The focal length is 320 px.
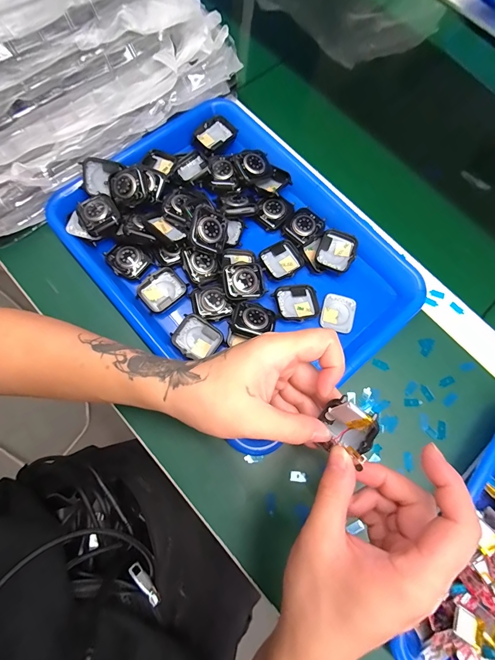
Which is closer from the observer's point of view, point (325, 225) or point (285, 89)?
point (325, 225)

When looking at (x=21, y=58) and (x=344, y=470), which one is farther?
(x=21, y=58)

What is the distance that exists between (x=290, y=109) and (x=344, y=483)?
0.51 meters

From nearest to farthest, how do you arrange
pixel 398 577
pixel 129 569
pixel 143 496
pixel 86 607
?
pixel 398 577 → pixel 86 607 → pixel 129 569 → pixel 143 496

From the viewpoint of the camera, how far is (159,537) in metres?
0.35

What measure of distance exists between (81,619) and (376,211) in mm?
665

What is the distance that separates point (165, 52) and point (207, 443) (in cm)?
37.8

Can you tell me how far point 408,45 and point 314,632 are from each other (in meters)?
1.03

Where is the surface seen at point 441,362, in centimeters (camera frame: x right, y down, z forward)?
(19.9, 3.4, 32.9)

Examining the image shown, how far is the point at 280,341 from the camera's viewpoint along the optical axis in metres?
0.21

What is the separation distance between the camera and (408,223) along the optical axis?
1.842 ft

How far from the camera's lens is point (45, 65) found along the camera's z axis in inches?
10.81

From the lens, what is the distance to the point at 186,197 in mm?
340

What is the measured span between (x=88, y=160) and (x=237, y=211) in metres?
0.16

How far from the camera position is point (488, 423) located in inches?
12.46

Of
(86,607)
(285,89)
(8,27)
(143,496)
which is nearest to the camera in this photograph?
(8,27)

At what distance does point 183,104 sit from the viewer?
351mm

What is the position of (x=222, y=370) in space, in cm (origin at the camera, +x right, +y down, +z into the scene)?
(-1.7, 2.7, 21.6)

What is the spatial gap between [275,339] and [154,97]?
0.951 feet

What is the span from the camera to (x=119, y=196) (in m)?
0.33

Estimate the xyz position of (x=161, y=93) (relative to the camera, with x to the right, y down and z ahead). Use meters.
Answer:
(-0.087, -0.240, 0.326)

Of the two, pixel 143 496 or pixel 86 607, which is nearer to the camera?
pixel 86 607

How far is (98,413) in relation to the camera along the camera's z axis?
97.5 centimetres
